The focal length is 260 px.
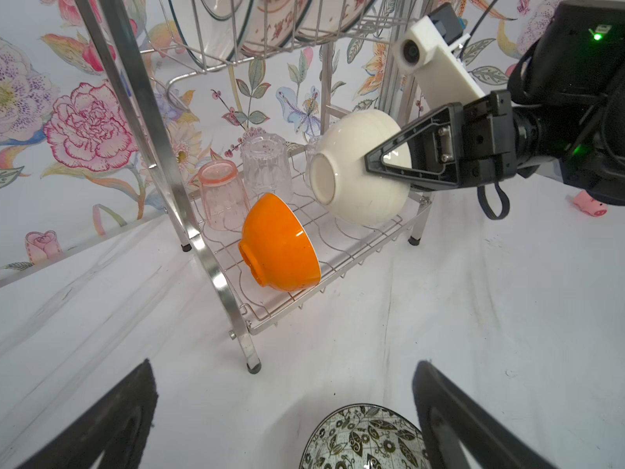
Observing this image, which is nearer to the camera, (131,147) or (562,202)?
(131,147)

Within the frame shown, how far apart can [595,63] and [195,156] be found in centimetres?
56.4

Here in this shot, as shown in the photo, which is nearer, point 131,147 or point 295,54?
point 131,147

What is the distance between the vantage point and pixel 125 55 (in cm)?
13.7

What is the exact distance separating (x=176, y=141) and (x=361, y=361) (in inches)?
19.24

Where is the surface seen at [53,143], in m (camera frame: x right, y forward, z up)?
(-0.408, 0.368, 0.134)

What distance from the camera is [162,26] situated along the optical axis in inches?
15.76

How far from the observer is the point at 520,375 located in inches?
12.58

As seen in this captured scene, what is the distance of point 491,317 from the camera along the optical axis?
366 millimetres

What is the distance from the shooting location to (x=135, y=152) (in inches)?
17.91

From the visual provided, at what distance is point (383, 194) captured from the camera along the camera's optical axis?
0.826 ft

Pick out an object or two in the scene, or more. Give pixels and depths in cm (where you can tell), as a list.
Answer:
- orange bowl (279, 243): 25.7 cm
- clear tumbler (265, 166)
- pink tumbler (222, 194): 34.6 cm
- cream bowl (356, 170): 24.5 cm

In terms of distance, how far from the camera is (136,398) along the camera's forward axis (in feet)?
0.259

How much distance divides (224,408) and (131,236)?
0.336 meters

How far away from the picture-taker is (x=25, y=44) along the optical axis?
30.4 centimetres

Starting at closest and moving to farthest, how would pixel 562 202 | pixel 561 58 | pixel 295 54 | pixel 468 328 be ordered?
pixel 561 58 → pixel 468 328 → pixel 562 202 → pixel 295 54

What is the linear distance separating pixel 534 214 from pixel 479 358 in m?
0.316

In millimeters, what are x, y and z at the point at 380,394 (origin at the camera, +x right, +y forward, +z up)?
(71, 297, -160)
